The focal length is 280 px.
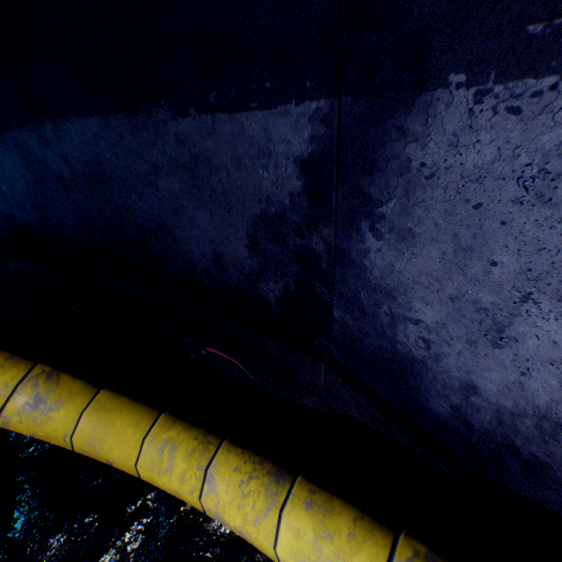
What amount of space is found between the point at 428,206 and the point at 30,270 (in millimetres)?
5132

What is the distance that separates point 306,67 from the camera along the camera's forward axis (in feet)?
4.17

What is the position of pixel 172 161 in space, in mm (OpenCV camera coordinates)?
(-860, -951, 2229)

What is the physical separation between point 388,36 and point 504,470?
179 centimetres

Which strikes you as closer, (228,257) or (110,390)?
(110,390)

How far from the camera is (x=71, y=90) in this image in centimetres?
242

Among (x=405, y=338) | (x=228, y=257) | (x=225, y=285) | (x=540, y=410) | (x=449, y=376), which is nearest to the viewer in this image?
(x=540, y=410)

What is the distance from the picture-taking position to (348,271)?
1585 mm

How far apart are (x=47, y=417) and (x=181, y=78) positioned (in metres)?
2.21

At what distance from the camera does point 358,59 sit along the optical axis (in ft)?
3.64

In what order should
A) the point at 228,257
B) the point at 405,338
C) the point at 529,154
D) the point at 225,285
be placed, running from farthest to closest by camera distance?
1. the point at 225,285
2. the point at 228,257
3. the point at 405,338
4. the point at 529,154

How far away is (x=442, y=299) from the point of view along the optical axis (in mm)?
1178

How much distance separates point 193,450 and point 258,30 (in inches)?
85.5

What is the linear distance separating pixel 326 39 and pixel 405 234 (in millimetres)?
879

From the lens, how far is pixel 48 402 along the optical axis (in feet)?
5.45

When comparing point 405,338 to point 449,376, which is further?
point 405,338

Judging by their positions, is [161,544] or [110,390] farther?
[110,390]

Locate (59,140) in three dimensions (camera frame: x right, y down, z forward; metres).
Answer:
(-2.26, -1.44, 2.87)

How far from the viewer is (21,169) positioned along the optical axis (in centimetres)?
328

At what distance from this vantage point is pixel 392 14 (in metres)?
0.96

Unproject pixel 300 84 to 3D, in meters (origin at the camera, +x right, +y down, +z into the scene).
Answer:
(0.09, -0.92, 1.32)

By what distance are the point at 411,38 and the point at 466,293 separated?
92 cm

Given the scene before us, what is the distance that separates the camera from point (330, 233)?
158 cm
